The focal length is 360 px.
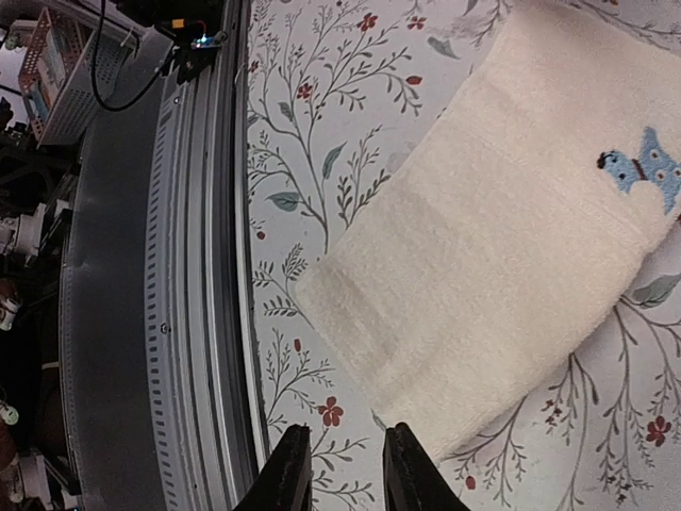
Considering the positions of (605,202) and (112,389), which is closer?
(605,202)

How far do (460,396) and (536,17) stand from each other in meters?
0.22

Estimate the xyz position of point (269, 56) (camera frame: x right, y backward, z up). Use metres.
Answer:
(-0.070, -0.309, 0.188)

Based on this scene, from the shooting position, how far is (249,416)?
0.835ft

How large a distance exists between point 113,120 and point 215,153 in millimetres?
422

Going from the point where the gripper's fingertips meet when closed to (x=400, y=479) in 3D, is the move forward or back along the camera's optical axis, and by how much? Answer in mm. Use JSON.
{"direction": "back", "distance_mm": 28}

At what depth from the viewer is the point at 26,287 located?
0.77 metres

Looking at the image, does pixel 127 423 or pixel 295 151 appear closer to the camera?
pixel 295 151

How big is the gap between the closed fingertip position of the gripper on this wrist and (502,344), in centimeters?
9.8

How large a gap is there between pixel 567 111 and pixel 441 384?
15.5cm

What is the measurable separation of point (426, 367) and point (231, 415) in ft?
0.57

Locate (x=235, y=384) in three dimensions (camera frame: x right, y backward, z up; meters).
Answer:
(-0.086, -0.272, -0.106)

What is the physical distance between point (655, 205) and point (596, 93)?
6.6cm

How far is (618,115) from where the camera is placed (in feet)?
0.44

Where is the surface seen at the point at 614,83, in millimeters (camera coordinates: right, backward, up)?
(140, -136, 87)

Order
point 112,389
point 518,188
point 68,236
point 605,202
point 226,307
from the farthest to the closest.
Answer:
point 68,236 → point 112,389 → point 226,307 → point 518,188 → point 605,202

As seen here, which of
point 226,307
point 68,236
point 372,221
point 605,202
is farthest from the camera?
point 68,236

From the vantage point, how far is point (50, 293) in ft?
2.37

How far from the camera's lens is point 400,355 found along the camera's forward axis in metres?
0.19

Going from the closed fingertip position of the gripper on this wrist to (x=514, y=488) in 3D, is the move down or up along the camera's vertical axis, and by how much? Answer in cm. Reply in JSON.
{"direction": "down", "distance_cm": 6.7}

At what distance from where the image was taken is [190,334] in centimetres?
29.8

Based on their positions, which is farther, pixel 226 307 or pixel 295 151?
pixel 226 307

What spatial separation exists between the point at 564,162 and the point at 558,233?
1.44 inches

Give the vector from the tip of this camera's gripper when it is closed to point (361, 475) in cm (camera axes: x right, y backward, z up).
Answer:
(1.0, -9.7, -8.1)

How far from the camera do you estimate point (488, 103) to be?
0.18 meters

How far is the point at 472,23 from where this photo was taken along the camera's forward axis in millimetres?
199

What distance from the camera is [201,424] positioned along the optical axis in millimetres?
275
